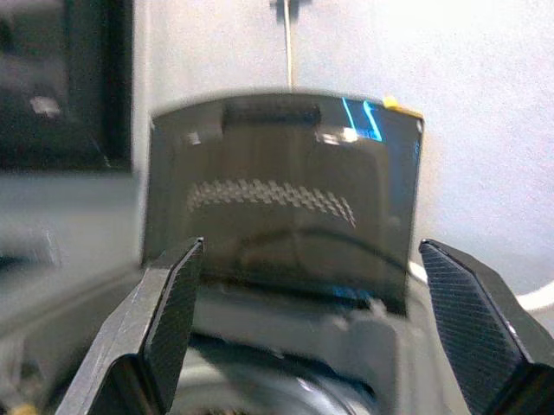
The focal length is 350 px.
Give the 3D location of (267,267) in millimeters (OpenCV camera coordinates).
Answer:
(-14, 94, 513)

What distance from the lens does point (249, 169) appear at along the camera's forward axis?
0.512 m

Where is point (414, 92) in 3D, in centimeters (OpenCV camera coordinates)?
(22.1, -17.8, 56.4)

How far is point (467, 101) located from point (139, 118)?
2.045ft

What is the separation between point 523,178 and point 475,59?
0.197 meters

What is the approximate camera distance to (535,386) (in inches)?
2.62

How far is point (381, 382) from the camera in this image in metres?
0.389

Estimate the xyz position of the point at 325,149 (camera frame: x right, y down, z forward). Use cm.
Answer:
(6.4, -7.3, 47.1)

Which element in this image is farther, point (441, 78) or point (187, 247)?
point (441, 78)

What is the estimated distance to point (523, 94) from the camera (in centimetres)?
51.9

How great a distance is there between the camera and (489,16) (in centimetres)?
51.7

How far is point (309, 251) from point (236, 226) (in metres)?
0.117

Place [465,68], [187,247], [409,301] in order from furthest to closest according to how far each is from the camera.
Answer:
[465,68] > [409,301] > [187,247]

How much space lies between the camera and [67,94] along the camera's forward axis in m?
0.666

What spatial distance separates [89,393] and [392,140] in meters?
0.436

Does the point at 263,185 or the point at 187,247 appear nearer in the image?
the point at 187,247

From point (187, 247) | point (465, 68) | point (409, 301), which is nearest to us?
point (187, 247)

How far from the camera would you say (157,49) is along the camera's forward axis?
725 millimetres

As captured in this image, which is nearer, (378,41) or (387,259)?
(387,259)

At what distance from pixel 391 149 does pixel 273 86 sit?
293 mm

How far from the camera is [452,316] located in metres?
0.093

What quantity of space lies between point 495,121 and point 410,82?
141mm

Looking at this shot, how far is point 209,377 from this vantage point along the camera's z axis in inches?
20.34
